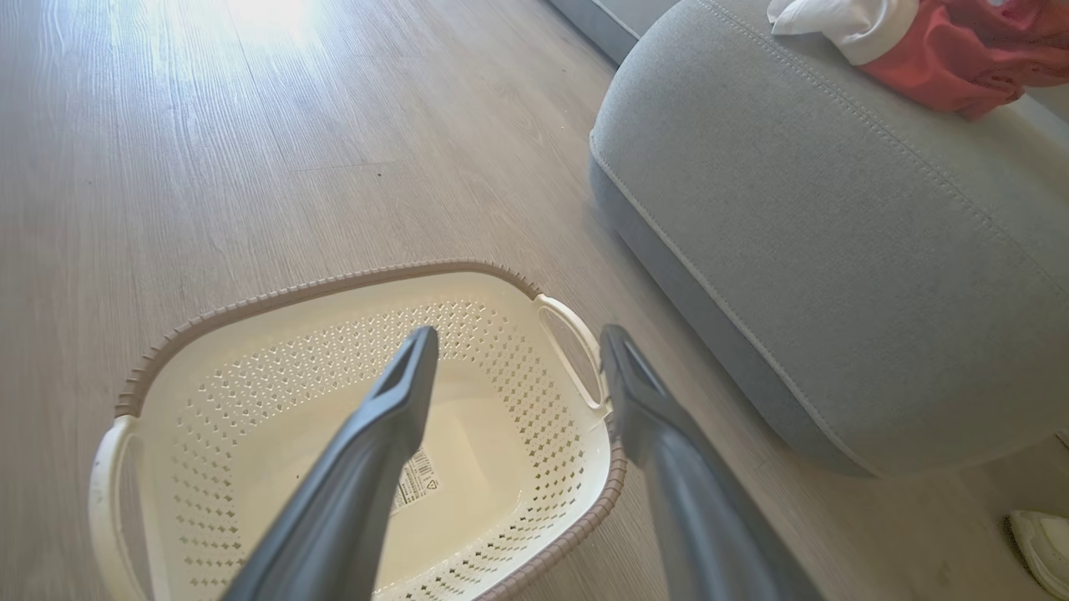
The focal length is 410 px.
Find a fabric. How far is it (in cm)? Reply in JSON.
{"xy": [855, 214], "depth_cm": 35.4}
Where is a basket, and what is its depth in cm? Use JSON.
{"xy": [243, 393], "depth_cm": 30.8}
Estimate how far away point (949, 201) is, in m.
0.311
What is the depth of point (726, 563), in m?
0.053
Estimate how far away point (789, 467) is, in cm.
51.8
